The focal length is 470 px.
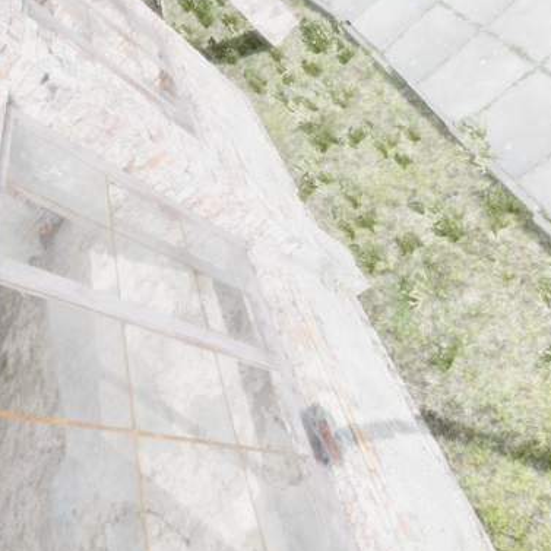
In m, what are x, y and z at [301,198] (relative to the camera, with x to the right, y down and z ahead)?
(0.35, -1.10, 6.51)

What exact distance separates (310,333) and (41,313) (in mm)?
5937

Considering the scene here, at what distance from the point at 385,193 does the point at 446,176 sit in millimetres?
737

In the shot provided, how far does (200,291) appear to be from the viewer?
5.43 metres

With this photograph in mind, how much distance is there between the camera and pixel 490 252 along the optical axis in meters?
4.77

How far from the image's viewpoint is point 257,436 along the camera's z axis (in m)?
4.27

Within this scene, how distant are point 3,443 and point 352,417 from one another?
20.3 feet

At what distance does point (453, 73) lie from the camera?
5.73 m

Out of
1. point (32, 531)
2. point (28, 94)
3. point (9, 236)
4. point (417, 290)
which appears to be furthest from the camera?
point (9, 236)

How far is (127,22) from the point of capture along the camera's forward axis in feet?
21.5

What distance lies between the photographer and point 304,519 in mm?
3748

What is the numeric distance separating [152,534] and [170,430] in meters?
0.94

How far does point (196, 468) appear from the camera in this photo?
458 centimetres

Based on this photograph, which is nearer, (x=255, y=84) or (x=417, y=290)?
(x=417, y=290)

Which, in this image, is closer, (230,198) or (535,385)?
(230,198)

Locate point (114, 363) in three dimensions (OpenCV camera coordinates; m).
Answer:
(-2.09, 1.11, 6.01)

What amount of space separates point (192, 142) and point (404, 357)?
3.02 metres

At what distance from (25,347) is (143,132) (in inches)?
242

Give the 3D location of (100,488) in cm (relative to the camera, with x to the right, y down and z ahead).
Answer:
(-200, 239, 535)

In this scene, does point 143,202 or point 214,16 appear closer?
point 143,202

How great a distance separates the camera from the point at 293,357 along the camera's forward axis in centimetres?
344

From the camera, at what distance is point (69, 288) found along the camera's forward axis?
7.13 feet

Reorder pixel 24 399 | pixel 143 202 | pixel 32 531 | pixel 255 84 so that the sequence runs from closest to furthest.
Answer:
pixel 143 202, pixel 32 531, pixel 24 399, pixel 255 84
